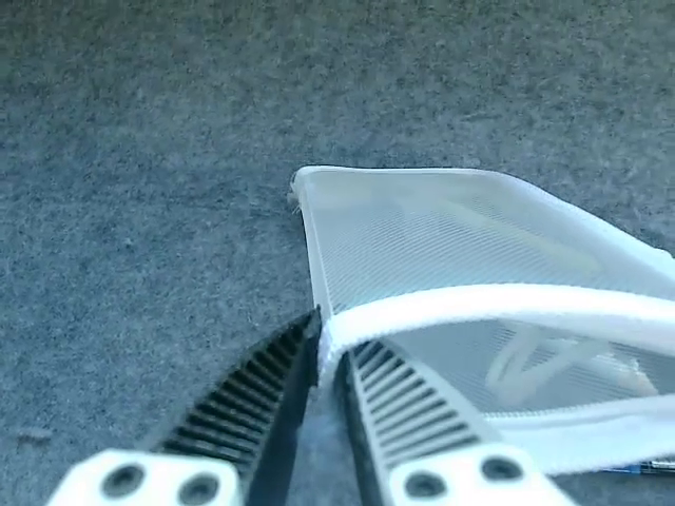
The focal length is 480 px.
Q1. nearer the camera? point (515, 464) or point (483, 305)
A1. Point (515, 464).

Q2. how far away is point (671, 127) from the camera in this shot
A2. Roughly 29.2 cm.

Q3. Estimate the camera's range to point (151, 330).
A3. Roughly 30.5 cm.

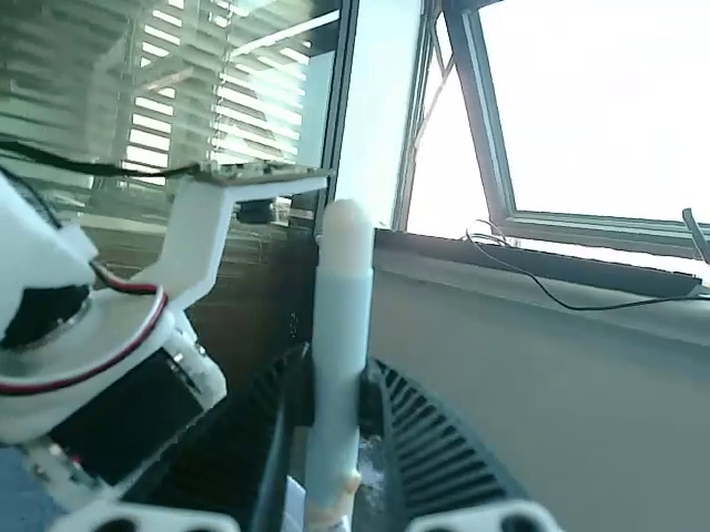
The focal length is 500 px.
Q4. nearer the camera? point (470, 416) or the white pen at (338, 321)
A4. The white pen at (338, 321).

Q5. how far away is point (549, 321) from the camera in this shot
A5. Roughly 51.8 cm.

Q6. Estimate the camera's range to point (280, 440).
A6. Roughly 9.4 cm.

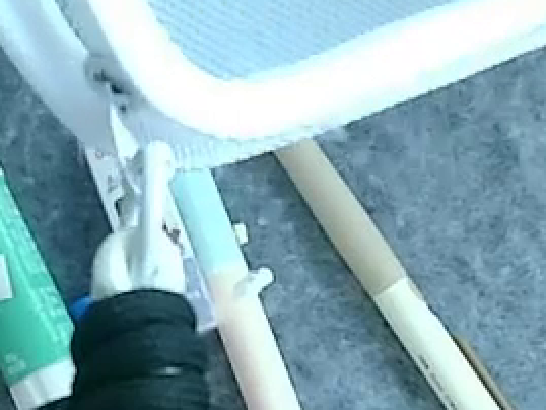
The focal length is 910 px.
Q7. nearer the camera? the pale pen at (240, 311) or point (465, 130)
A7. The pale pen at (240, 311).

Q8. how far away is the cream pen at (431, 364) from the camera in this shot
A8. Roughly 21.9 cm.

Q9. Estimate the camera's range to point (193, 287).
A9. Roughly 20.8 cm.

